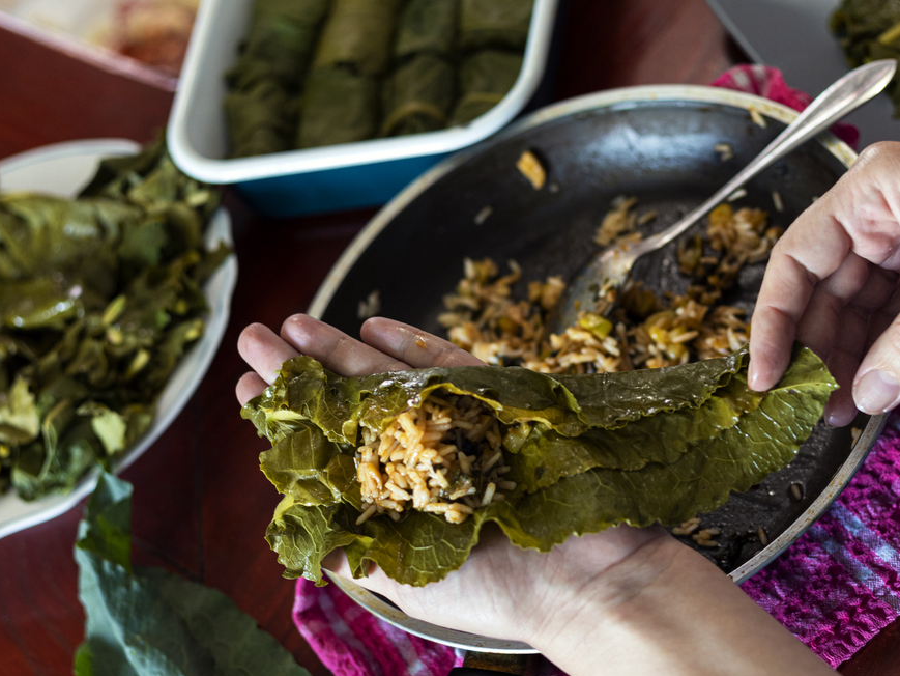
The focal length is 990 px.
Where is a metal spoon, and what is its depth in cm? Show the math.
Pixel: (780, 146)
Edge pixels: (546, 331), (893, 59)
Span in the image = √((893 - 546)² + (331 - 59)²) = 441 px
True span ≈ 18.7 cm
Distance from the camera = focal length × true span / span in the image = 990 × 18.7 / 441 = 42.0 cm
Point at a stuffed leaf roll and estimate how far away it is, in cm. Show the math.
Pixel: (512, 456)
Edge pixels: (269, 477), (817, 419)
Span in the image = √((817 - 269)² + (477 - 419)²) = 551 px
True span ≈ 20.1 cm
Distance from the camera = focal length × true span / span in the image = 990 × 20.1 / 551 = 36.1 cm
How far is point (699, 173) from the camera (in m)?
0.49
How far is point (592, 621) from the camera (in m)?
0.34
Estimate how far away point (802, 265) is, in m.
0.37
